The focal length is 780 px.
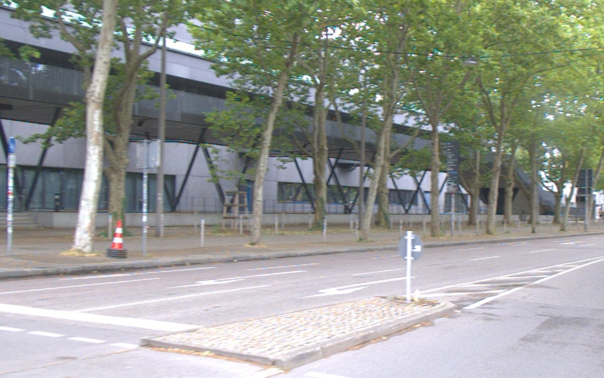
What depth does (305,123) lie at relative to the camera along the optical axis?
43.1 m

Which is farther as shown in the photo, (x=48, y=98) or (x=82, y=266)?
(x=48, y=98)

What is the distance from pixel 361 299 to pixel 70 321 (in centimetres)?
413

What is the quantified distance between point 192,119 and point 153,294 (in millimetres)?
30507

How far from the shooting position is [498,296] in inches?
523

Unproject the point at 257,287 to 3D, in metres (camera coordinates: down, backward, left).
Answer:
(1.77, -14.78, 0.83)

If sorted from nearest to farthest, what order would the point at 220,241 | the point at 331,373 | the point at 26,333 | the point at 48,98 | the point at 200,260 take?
the point at 331,373 → the point at 26,333 → the point at 200,260 → the point at 220,241 → the point at 48,98

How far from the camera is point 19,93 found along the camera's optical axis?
115 ft

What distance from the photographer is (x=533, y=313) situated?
448 inches

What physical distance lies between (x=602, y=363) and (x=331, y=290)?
273 inches

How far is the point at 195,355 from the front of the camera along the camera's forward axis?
781 centimetres

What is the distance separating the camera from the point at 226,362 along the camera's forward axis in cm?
730

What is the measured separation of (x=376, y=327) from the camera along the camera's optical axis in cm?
921

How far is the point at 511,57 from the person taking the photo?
115ft

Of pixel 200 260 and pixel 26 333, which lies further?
pixel 200 260

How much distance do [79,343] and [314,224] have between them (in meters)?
34.3

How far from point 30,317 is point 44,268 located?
7939 millimetres

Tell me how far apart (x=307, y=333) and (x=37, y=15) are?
594 inches

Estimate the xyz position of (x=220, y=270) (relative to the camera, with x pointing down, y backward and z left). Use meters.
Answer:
(1.92, -19.30, 1.98)

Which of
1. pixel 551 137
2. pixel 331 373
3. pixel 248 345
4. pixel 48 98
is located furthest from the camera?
pixel 551 137

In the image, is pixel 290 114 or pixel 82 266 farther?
pixel 290 114

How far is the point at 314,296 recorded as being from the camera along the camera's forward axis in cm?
1318

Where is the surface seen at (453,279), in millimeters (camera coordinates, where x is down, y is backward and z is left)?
(1853, -16502, -3250)
